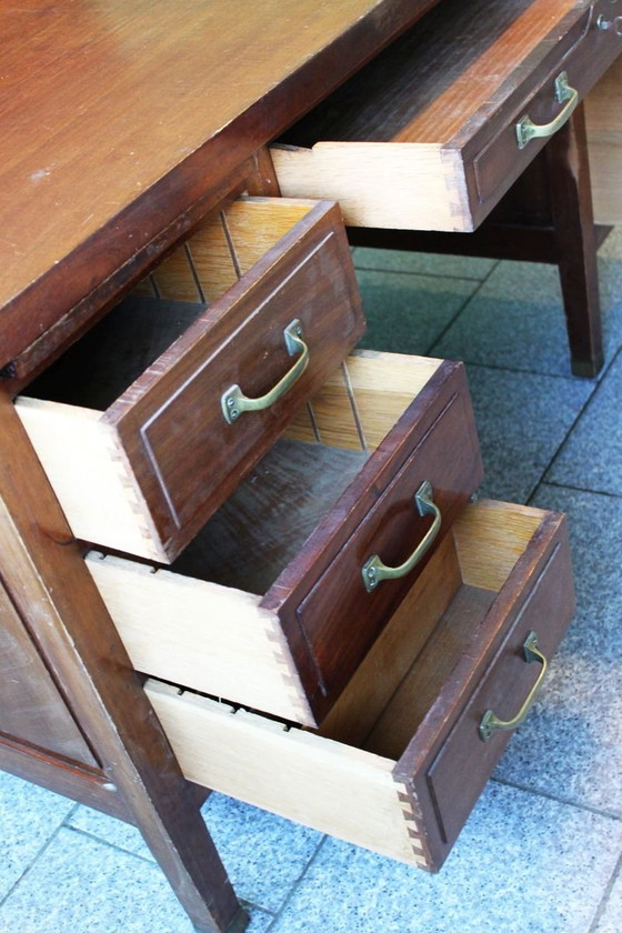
* **distance from camera to the wooden desk leg seen at 575,242:** 2.78 m
